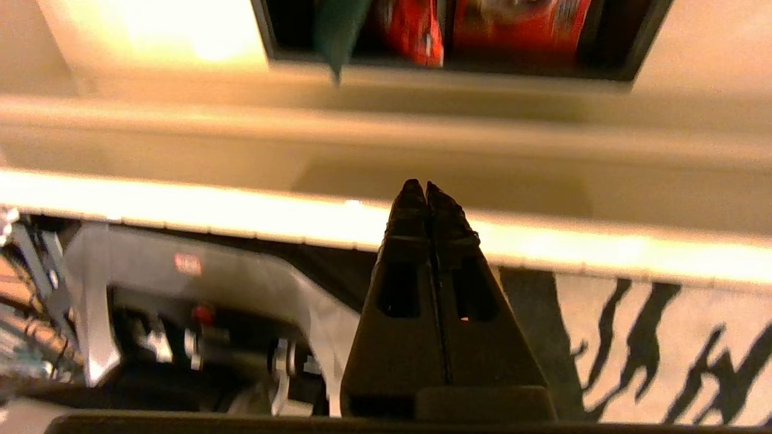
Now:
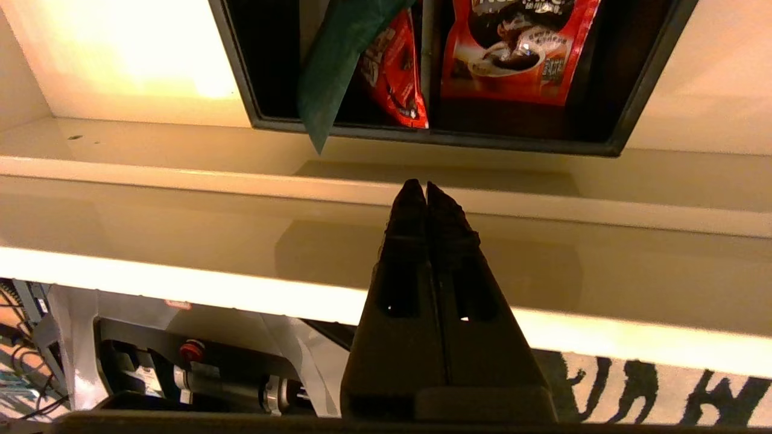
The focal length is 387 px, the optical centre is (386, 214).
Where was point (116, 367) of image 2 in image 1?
[129, 335]
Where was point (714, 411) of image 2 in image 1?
[714, 384]
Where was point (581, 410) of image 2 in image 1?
[583, 383]
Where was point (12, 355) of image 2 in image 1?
[24, 332]
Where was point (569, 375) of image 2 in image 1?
[572, 346]
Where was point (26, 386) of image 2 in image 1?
[40, 359]
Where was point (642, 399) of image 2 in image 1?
[643, 374]
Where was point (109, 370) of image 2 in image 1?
[122, 339]
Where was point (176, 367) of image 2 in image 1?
[187, 332]
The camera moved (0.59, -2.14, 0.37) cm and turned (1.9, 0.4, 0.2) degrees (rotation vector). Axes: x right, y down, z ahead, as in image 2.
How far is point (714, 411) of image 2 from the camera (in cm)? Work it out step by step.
In image 1: (714, 384)
Lens distortion: too large to triangulate
Depth by eye ~ 64.7 cm
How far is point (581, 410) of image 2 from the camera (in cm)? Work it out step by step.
In image 1: (583, 383)
Lens distortion: small
Corrected for the turn = (583, 383) rotated by (-1.9, -0.4, -0.2) degrees = (583, 397)
Parallax in y = 397 - 410 = -13 px
Pixels from centre = 397 - 214 = 183 px
Depth = (focal length * move down - pixels from centre * move ahead) / parallax = (387 * (-2.14) - 183 * 0.37) / (-13) = (-828.18 - 67.71) / (-13) = -895.89 / (-13) = 68.9 cm
